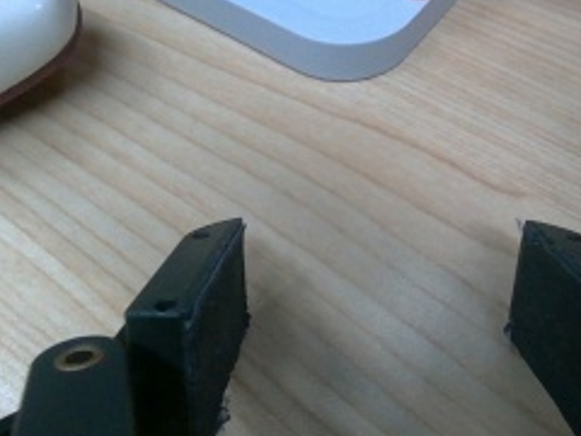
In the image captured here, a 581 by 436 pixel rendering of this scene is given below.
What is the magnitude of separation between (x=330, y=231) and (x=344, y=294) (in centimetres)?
1.6

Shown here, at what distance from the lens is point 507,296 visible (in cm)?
11.1

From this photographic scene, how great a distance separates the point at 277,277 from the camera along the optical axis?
0.379 feet

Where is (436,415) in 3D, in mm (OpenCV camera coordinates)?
(28, 38, 99)

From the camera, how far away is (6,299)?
0.378ft

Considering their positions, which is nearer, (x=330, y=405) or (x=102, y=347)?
(x=102, y=347)

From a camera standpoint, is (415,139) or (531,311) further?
(415,139)

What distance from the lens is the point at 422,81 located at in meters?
0.14

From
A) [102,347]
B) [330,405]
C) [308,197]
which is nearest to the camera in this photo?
[102,347]

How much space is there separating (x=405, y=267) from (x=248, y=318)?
36 millimetres

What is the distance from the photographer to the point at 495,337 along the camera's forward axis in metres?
0.11

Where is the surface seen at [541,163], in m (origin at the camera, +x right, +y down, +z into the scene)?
(0.063, -0.014, 0.128)

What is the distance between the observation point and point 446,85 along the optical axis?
14.3 cm

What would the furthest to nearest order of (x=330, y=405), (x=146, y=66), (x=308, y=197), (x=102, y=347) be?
1. (x=146, y=66)
2. (x=308, y=197)
3. (x=330, y=405)
4. (x=102, y=347)

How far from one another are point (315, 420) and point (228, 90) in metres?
0.09

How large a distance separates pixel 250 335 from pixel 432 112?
75 millimetres

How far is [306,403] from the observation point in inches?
3.98

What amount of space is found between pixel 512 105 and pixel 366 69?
0.132ft

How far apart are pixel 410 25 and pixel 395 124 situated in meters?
0.03

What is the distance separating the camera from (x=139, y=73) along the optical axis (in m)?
0.15

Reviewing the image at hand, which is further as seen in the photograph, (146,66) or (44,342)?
(146,66)

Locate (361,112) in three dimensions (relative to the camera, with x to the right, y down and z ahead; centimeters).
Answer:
(1.9, -2.8, 13.9)

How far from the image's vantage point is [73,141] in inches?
5.39
